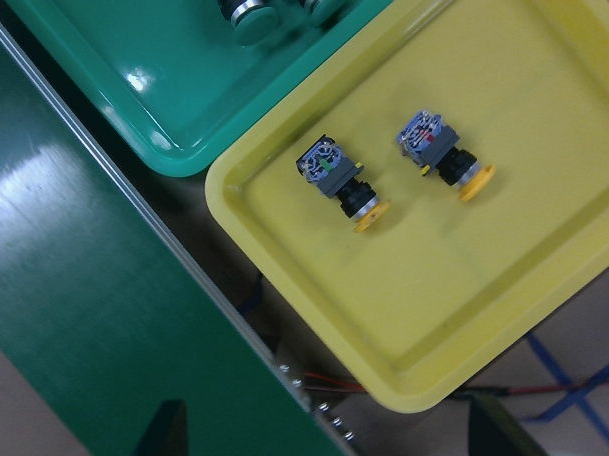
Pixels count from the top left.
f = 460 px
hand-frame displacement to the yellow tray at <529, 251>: Right by 18.4 cm, then up by 2.8 cm, then forward by 22.4 cm.
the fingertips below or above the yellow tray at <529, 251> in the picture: Below.
